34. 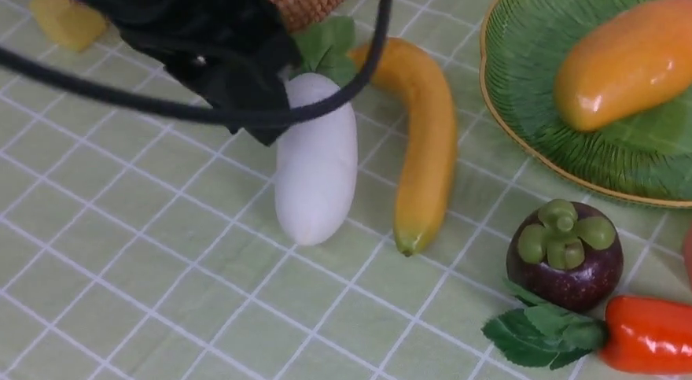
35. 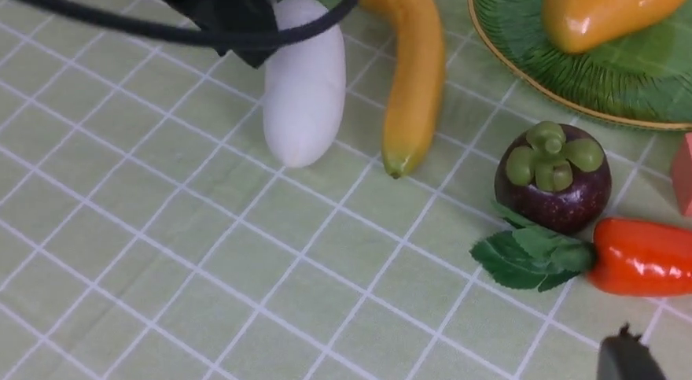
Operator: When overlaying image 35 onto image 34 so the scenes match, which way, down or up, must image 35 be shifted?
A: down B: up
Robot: A
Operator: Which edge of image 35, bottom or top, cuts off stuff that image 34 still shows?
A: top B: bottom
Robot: A
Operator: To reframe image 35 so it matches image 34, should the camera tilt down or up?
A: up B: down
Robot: A
